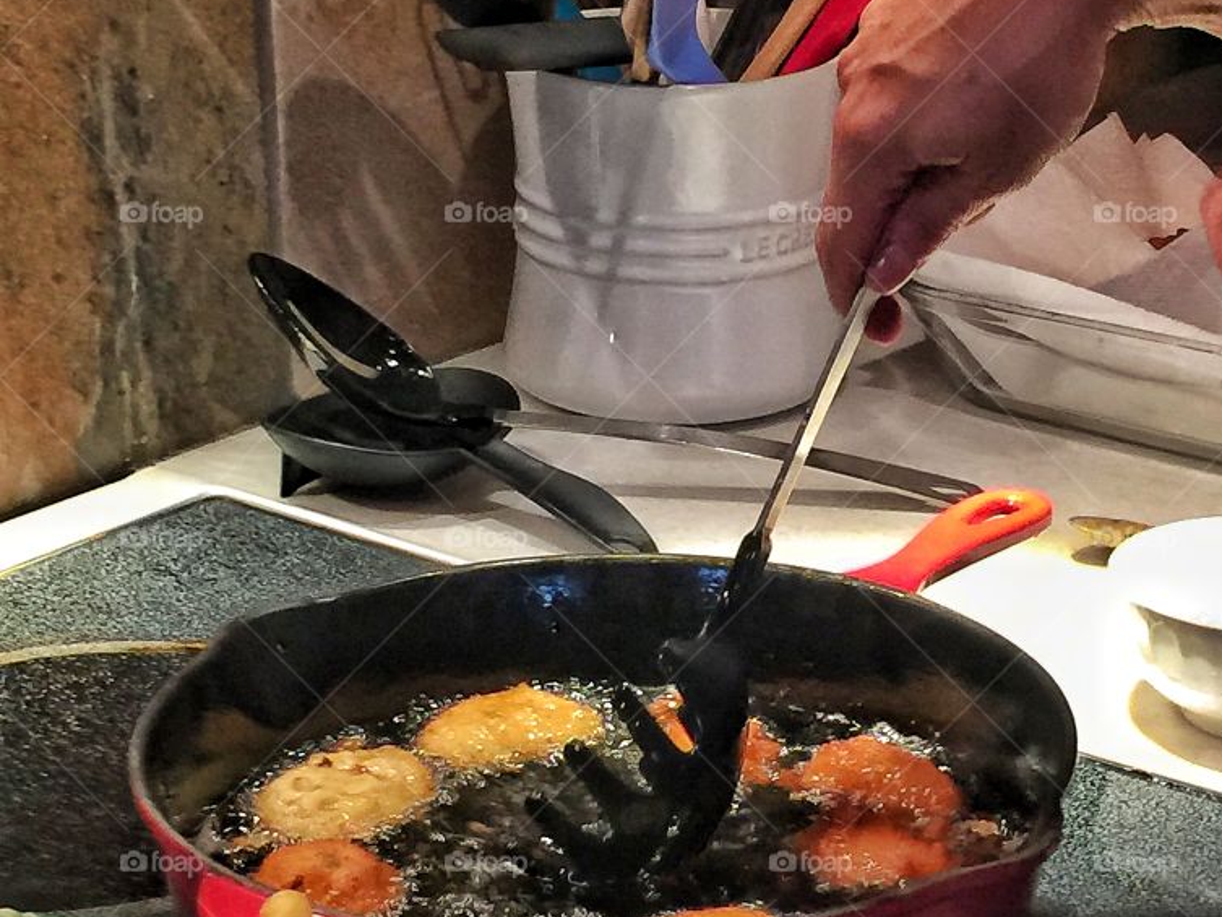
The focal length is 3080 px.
The distance separating the black serving spoon at x=482, y=396 and the spot at pixel x=55, y=888 is roughly 14 inches.
The distance between the lens and the black serving spoon at x=482, y=396 is 49 inches.
The depth of the spot at pixel x=55, y=888 is 37 inches.
Out of the spot at pixel x=83, y=75 and the spot at pixel x=500, y=606, closest to the camera is the spot at pixel x=500, y=606.
In this image, the depth of the spot at pixel x=1026, y=15 is roughly 38 inches.
The real-world distance between the spot at pixel x=500, y=606 and the spot at pixel x=83, y=75 is approximately 12 inches.
